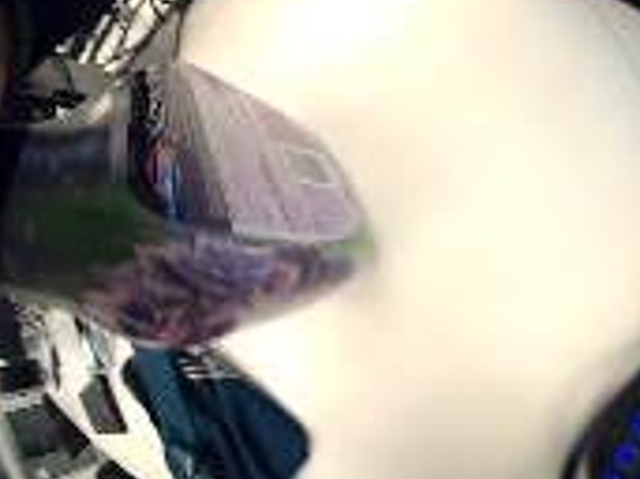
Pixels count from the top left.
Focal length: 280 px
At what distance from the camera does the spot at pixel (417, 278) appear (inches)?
Roughly 5.9 in from the viewpoint.

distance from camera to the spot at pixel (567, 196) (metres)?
The spot at pixel (567, 196) sits about 0.105 m away.

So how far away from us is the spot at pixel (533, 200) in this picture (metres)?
0.115 m from the camera.

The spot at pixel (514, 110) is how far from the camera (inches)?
I'd say 4.7 in.

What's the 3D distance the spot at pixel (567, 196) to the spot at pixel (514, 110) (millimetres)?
Roughly 54 mm in a straight line.

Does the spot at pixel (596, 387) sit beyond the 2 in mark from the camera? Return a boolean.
True

